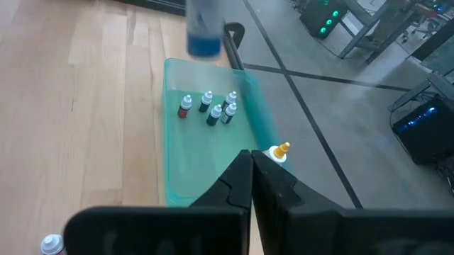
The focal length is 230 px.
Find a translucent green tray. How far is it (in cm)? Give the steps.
Position in the image: (202, 146)
Edges: (163, 132), (275, 129)
Span in pixels = sqrt((275 - 163)^2 + (132 - 129)^2) = 112 px
Physical span ≈ 19.4 cm
Depth = focal length * physical span / span in pixels = 230 * 19.4 / 112 = 39.8 cm
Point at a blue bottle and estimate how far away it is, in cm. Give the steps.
Position in the image: (207, 10)
Edges: (186, 28), (223, 28)
Span in pixels = 223 - 186 = 37 px
Physical span ≈ 3.5 cm
Depth = focal length * physical span / span in pixels = 230 * 3.5 / 37 = 21.8 cm
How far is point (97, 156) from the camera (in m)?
0.322
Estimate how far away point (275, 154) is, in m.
0.322
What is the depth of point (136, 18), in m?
0.551
